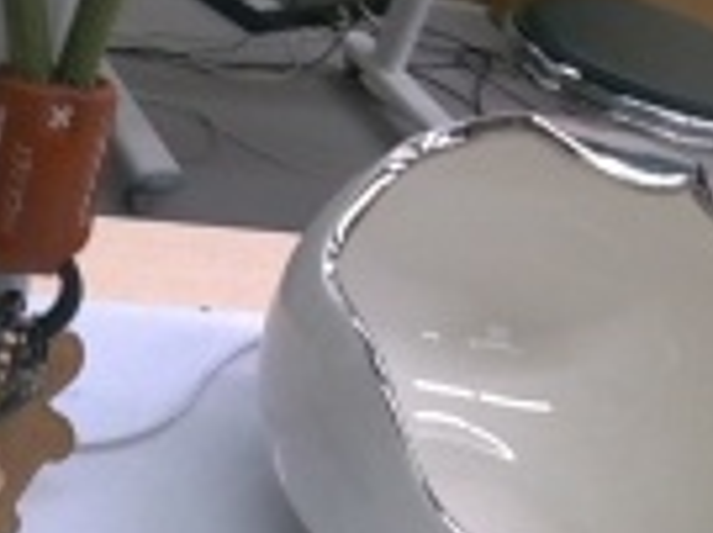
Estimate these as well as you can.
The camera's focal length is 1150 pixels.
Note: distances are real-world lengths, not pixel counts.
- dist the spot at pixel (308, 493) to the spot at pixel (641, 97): 111.0 centimetres.
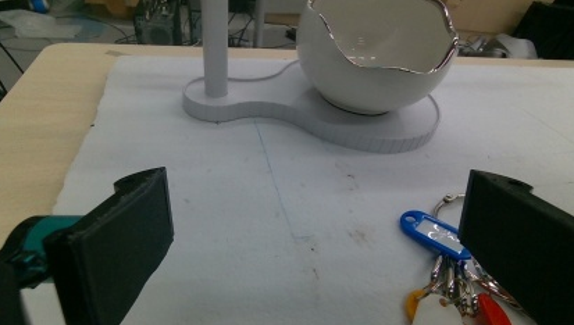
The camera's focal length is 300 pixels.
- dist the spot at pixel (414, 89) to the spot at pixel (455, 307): 15.6 centimetres.
